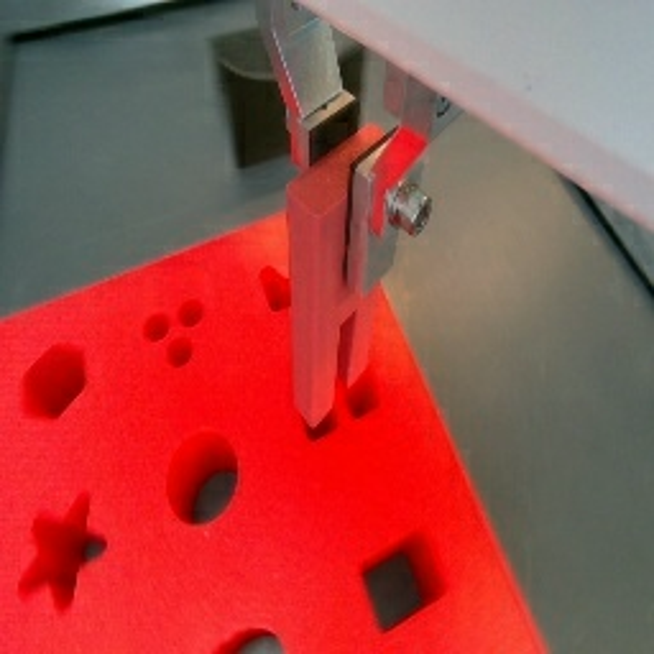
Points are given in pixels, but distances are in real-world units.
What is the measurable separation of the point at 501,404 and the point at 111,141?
0.378m

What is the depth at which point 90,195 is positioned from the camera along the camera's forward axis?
13.58 inches

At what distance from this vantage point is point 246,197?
1.134 feet

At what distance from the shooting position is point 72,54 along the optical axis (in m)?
0.432

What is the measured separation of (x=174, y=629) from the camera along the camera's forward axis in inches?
6.70

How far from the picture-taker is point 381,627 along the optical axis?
0.215 m

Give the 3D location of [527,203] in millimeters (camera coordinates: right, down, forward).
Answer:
(182, -83, 347)

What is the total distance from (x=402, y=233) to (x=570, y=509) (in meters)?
0.187

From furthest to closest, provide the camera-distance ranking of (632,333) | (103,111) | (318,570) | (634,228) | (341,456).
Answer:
(103,111) → (634,228) → (632,333) → (341,456) → (318,570)

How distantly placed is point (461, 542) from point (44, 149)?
42.1 centimetres

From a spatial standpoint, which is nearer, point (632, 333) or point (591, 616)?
point (591, 616)

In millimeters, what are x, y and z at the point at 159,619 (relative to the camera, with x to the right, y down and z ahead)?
(-69, 94, 171)

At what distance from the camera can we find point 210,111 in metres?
0.394

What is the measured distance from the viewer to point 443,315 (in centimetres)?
29.8

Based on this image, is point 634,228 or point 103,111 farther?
point 103,111

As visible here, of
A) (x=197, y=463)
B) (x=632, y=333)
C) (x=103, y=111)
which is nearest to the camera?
(x=197, y=463)

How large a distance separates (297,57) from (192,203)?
0.250m

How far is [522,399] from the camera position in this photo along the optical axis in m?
0.271

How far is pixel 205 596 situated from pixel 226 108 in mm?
337

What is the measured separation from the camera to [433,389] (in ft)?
0.895

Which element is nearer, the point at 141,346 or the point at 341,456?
the point at 341,456

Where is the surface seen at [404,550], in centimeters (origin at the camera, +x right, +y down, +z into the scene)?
(4.7, 9.1, 21.9)

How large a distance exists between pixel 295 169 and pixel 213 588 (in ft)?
0.881
